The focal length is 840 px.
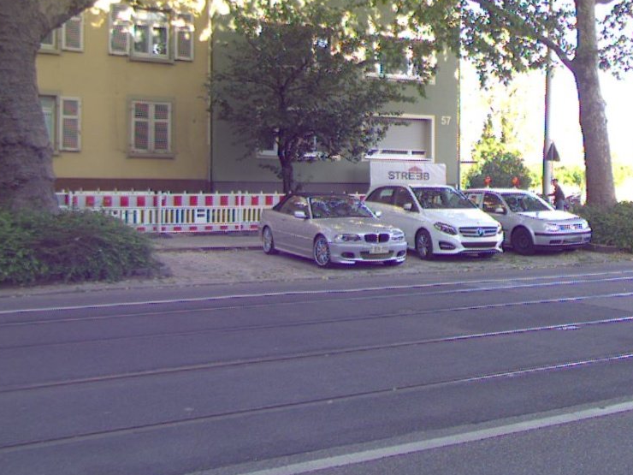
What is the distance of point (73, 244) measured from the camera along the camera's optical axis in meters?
13.8

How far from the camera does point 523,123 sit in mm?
65810

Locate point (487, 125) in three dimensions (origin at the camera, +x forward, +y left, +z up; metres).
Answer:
(64.28, -13.32, 8.39)

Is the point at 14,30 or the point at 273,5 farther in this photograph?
the point at 273,5

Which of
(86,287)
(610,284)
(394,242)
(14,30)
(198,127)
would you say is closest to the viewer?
(610,284)

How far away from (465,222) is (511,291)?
6.72 meters

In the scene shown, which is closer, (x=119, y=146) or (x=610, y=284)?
(x=610, y=284)

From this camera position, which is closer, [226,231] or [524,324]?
[524,324]

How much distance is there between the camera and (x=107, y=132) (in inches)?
1068

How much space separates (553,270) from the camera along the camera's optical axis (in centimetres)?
1336

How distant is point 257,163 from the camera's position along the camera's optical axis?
1137 inches

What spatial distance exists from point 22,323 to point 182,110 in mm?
20042

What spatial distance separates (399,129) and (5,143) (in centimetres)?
1897

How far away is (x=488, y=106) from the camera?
67.2 metres

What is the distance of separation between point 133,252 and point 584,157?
41.6 feet

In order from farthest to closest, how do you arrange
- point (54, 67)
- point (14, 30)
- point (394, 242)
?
1. point (54, 67)
2. point (394, 242)
3. point (14, 30)

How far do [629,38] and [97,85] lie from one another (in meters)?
16.7

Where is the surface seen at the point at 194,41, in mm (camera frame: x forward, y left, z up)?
(28179, 3953, 6233)

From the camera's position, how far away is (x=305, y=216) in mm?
16554

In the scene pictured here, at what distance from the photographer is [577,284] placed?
11347 millimetres

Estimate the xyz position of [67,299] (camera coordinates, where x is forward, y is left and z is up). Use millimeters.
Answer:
(10472, 2898, -694)

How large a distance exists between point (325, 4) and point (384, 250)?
1591cm

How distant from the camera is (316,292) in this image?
10.7 meters
